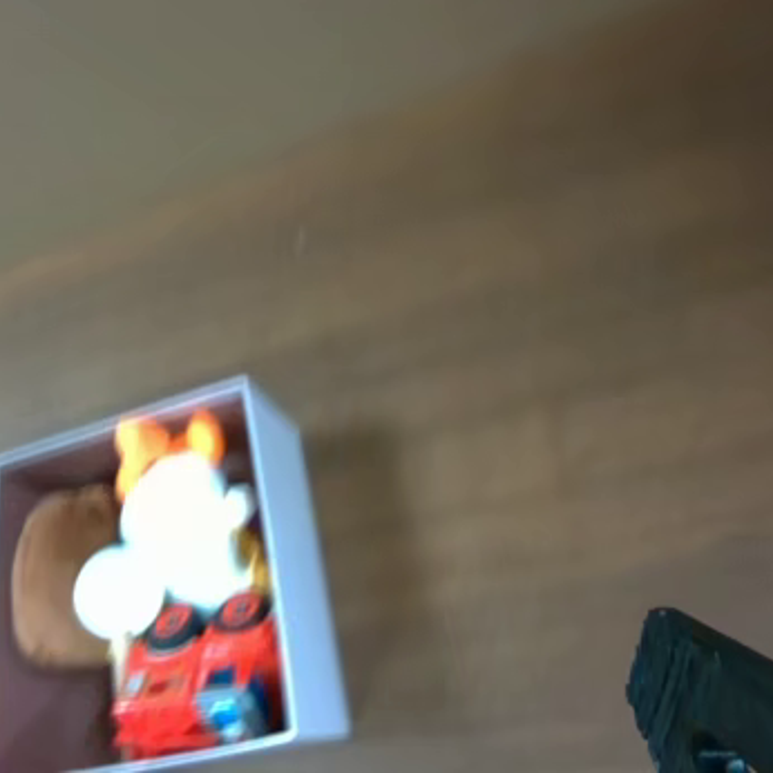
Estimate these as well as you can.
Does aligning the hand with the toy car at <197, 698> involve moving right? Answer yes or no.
no
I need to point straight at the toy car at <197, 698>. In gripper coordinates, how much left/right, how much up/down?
4.9 cm to the left and 23.2 cm down
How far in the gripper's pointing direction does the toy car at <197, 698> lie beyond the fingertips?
approximately 19.1 cm
